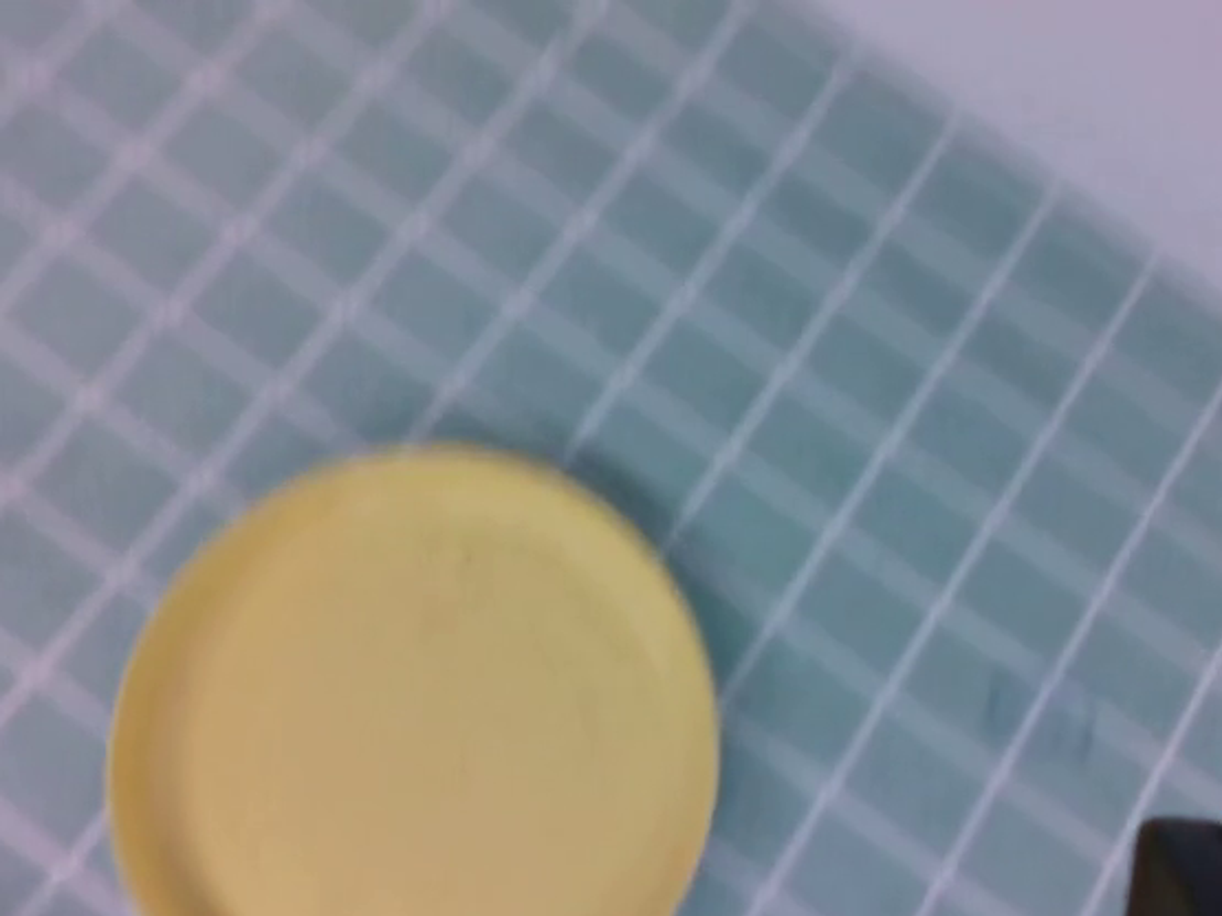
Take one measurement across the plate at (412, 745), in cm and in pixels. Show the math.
True span ≈ 19.5 cm
Edge pixels: (108, 750), (716, 750)
Span in pixels = 716 - 108 = 608 px
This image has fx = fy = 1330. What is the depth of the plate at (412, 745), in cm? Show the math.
Distance from the camera = focal length × true span / span in pixels = 1330 × 19.5 / 608 = 42.7 cm
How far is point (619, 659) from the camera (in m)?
0.461
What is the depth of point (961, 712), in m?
0.489
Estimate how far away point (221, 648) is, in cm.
44.4
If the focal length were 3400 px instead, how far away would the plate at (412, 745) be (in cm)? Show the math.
Distance from the camera = focal length × true span / span in pixels = 3400 × 19.5 / 608 = 109.0 cm
